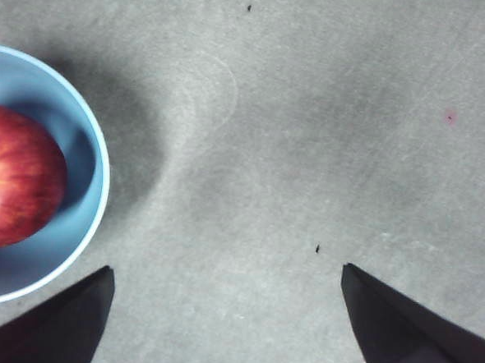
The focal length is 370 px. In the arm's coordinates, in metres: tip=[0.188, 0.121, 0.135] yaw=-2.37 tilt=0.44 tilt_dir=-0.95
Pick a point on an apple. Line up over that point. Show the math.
Apple: at (12, 166)
Going straight down, the gripper lands at: (215, 245)
Gap right in the picture ≈ -0.093 m
Gap up in the picture ≈ 0.040 m
Picture right, in the arm's axes = (cos(yaw), sin(yaw)) = (cos(-2.37), sin(-2.37)) = (-0.717, -0.697)
Picture up, in the arm's axes = (-sin(yaw), cos(yaw)) = (0.697, -0.717)
Move = gap right × picture right + gap up × picture up = -0.093 × (-0.717, -0.697) + 0.040 × (0.697, -0.717) = (0.095, 0.036) m
New position = tip + move = (0.188, 0.121) + (0.095, 0.036) = (0.283, 0.157) m
Distance to move = √(0.095² + 0.036²) = 0.102 m
Lined up before the move (within 0.02 m)? 0.102 ≥ 0.02, so no
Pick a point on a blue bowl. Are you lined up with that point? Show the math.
Blue bowl: at (0, 74)
Going straight down, the gripper lands at: (215, 245)
Gap right in the picture ≈ -0.115 m
Gap up in the picture ≈ 0.091 m
Picture right, in the arm's axes = (cos(yaw), sin(yaw)) = (cos(-2.37), sin(-2.37)) = (-0.717, -0.697)
Picture up, in the arm's axes = (-sin(yaw), cos(yaw)) = (0.697, -0.717)
Move = gap right × picture right + gap up × picture up = -0.115 × (-0.717, -0.697) + 0.091 × (0.697, -0.717) = (0.146, 0.015) m
New position = tip + move = (0.188, 0.121) + (0.146, 0.015) = (0.334, 0.136) m
Distance to move = √(0.146² + 0.015²) = 0.147 m
Lined up (within 0.02 m)? 0.147 ≥ 0.02, so no
